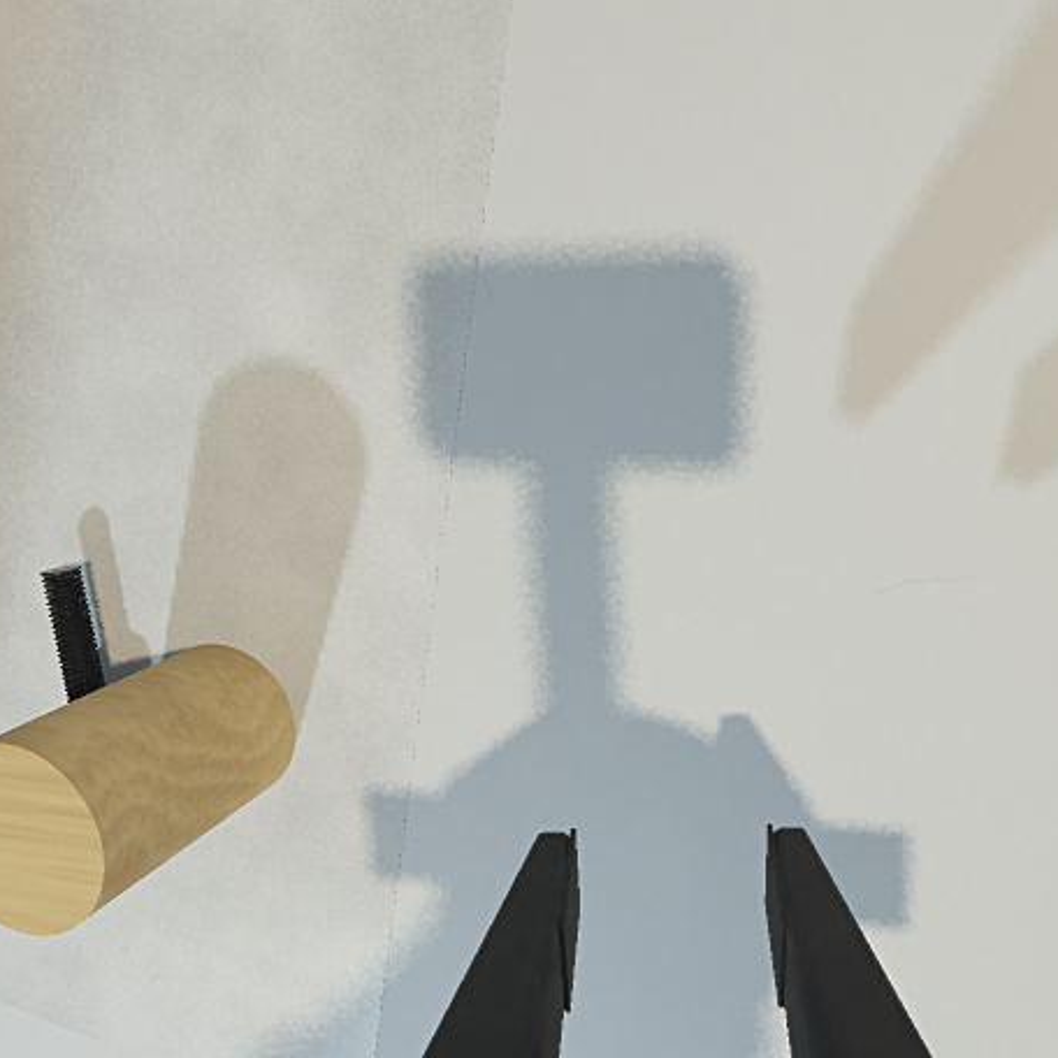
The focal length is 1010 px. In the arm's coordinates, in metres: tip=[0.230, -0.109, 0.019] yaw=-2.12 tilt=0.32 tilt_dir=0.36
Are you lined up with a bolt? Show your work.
Bolt: at (73, 632)
Spot straight below the gripper: (741, 720)
Gap right in the picture: about -0.143 m
Gap up in the picture: about 0.011 m
Picture right, in the arm's axes = (cos(yaw), sin(yaw)) = (cos(-2.12), sin(-2.12)) = (-0.522, -0.853)
Picture up, in the arm's axes = (-sin(yaw), cos(yaw)) = (0.853, -0.522)
Move = gap right * picture right + gap up * picture up = -0.143 * (-0.522, -0.853) + 0.011 * (0.853, -0.522) = (0.084, 0.116) m
Goal = tip + move = (0.230, -0.109) + (0.084, 0.116) = (0.314, 0.007) m
Length of the move = sqrt(0.084^2 + 0.116^2) = 0.143 m
Lined up (within 0.02 m)? 0.143 >= 0.02, so no
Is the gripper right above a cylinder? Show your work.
Cylinder: at (110, 787)
Spot straight below the gripper: (741, 720)
Gap right in the picture: about -0.100 m
Gap up in the picture: about -0.001 m
Picture right, in the arm's axes = (cos(yaw), sin(yaw)) = (cos(-2.12), sin(-2.12)) = (-0.522, -0.853)
Picture up, in the arm's axes = (-sin(yaw), cos(yaw)) = (0.853, -0.522)
Move = gap right * picture right + gap up * picture up = -0.100 * (-0.522, -0.853) + (-0.001) * (0.853, -0.522) = (0.051, 0.086) m
Goal = tip + move = (0.230, -0.109) + (0.051, 0.086) = (0.281, -0.023) m
Length of the move = sqrt(0.051^2 + 0.086^2) = 0.100 m
Lined up (within 0.02 m)? 0.100 >= 0.02, so no
